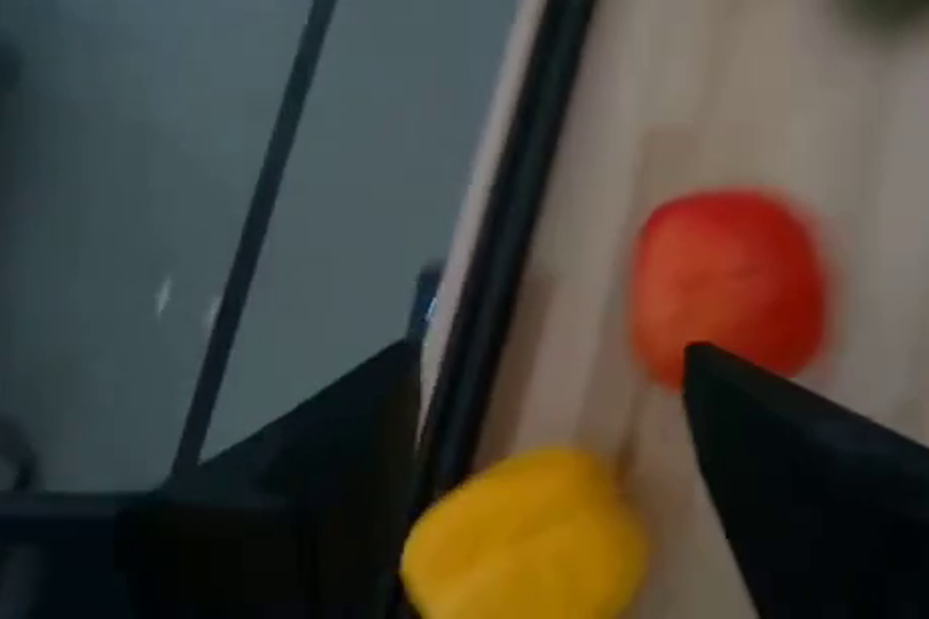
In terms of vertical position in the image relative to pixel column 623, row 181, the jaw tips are further down.
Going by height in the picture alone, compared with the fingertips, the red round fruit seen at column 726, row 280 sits higher.
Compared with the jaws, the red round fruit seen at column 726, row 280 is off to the right.
